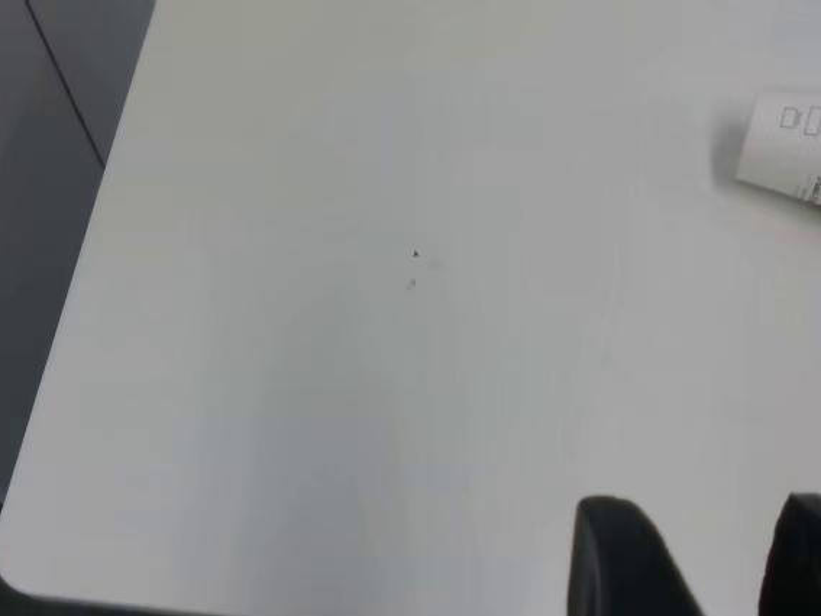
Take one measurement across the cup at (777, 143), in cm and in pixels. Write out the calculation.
True size ≈ 6.1 cm
Edges: (777, 93), (777, 192)
Size in pixels = 192 - 93 = 99 px
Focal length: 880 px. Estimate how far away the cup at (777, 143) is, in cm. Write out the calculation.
Depth = focal length × true size / size in pixels = 880 × 6.1 / 99 = 54.2 cm
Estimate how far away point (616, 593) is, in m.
0.097
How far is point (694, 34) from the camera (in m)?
0.638
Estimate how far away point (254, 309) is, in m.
0.545
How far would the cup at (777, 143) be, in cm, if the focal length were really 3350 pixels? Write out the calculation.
Depth = focal length × true size / size in pixels = 3350 × 6.1 / 99 = 206.4 cm
